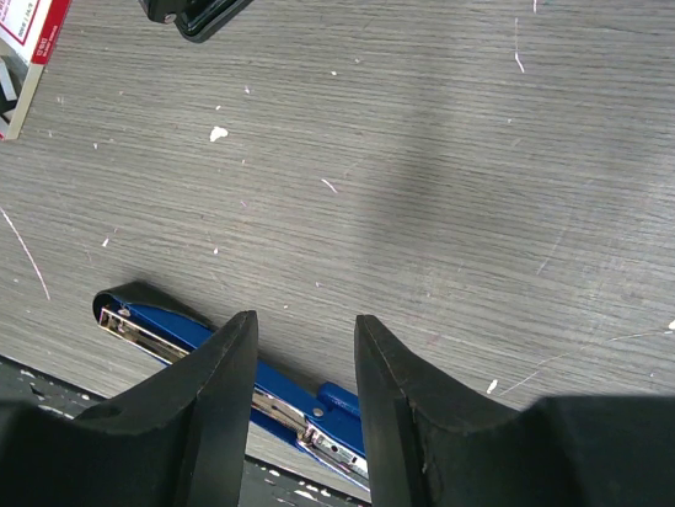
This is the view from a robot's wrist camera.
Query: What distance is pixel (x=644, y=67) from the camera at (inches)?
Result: That's 7.3 inches.
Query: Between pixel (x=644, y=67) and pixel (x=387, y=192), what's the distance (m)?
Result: Straight line: 0.107 meters.
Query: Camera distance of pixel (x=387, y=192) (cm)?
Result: Pixel (x=387, y=192) sits about 22.6 centimeters away.
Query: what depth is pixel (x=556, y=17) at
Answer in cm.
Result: Depth: 18.9 centimeters.
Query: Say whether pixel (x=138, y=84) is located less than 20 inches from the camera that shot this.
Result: yes
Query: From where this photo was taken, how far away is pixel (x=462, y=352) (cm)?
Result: The depth is 23.5 centimeters.
